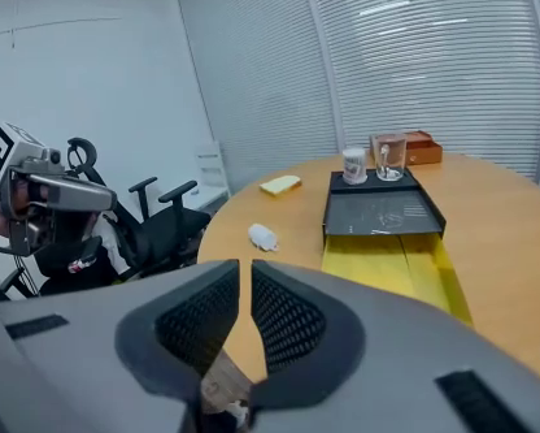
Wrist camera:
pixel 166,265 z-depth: 1.18 m
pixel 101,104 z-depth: 0.98 m
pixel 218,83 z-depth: 1.25 m
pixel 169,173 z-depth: 1.58 m
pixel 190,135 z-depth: 1.63 m
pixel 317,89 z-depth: 0.94 m
